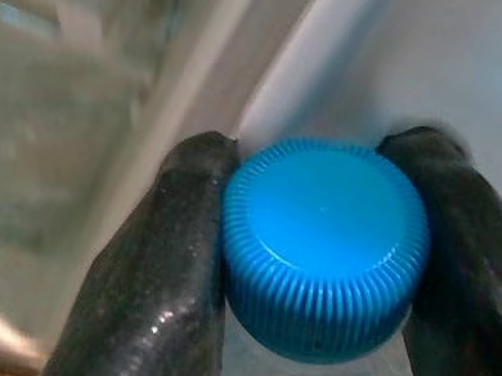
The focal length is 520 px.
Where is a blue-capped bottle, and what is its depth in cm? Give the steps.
Pixel: (326, 242)
Opposite edges: (326, 140), (326, 363)
Apparent size = 363 - 140 = 223 px
Real size ~ 3.1 cm
Depth = focal length * real size / apparent size = 520 * 3.1 / 223 = 7.2 cm
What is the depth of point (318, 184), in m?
0.073
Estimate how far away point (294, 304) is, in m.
0.063
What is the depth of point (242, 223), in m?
0.068
